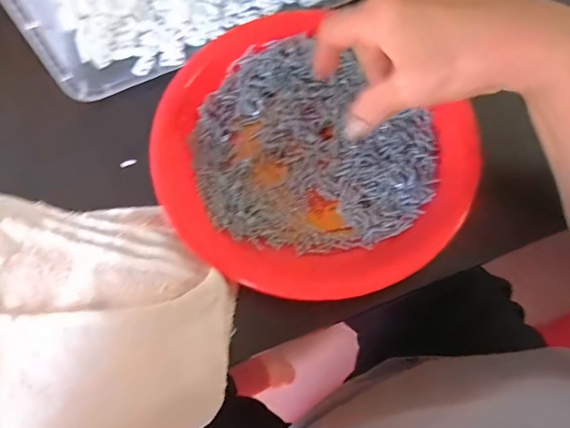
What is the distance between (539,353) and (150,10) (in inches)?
15.71

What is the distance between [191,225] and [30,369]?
0.13 metres

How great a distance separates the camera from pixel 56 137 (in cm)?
37.7

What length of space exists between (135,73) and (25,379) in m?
0.23

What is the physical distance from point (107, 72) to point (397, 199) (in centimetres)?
25.2

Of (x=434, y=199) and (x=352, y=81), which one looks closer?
(x=434, y=199)

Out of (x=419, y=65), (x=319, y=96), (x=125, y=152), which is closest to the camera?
(x=419, y=65)

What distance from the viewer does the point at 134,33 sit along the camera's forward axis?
0.37 meters

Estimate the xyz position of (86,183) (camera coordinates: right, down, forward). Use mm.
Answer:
(-166, -26, 376)

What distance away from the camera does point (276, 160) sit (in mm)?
337

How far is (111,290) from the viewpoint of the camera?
0.29m

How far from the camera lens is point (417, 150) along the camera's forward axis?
1.096ft

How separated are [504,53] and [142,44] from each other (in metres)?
0.27

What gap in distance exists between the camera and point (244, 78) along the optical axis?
1.188ft

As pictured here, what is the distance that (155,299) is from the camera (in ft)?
0.94

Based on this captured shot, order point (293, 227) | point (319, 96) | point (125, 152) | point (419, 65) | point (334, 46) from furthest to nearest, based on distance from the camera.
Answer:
point (125, 152) > point (319, 96) > point (293, 227) > point (334, 46) > point (419, 65)

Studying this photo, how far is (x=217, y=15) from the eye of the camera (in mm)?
377

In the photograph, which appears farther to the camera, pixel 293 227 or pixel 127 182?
pixel 127 182

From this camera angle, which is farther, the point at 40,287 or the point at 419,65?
the point at 40,287

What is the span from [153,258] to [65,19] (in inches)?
8.97

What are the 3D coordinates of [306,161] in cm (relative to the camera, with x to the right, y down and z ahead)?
(1.6, -3.9, 33.6)

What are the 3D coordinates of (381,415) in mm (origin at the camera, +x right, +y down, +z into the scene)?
(68, 141, 310)
